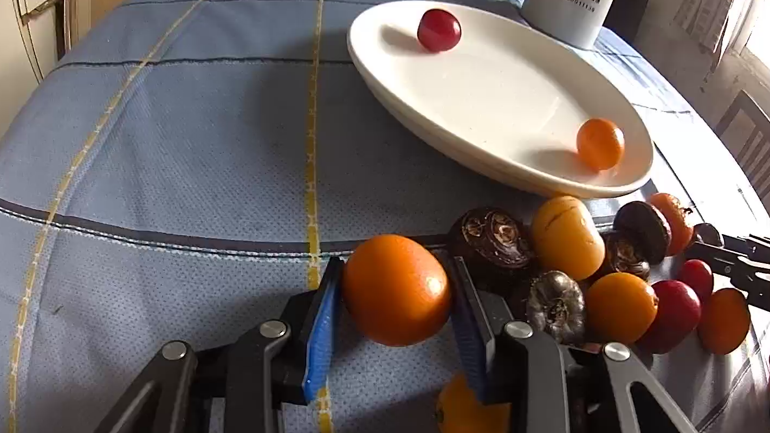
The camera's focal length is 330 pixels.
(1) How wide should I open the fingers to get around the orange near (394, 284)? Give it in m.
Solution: The breadth of the orange near (394, 284) is about 0.033 m.
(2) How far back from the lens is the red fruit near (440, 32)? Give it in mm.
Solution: From the lens, the red fruit near (440, 32) is about 257 mm away.
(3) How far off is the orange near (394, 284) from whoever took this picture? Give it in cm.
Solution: The depth of the orange near (394, 284) is 9.7 cm.
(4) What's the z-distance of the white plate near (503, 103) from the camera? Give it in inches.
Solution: Along the camera's viewing axis, the white plate near (503, 103) is 9.8 in out.
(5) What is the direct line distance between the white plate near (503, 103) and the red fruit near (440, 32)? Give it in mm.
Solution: The Euclidean distance from the white plate near (503, 103) to the red fruit near (440, 32) measures 80 mm.
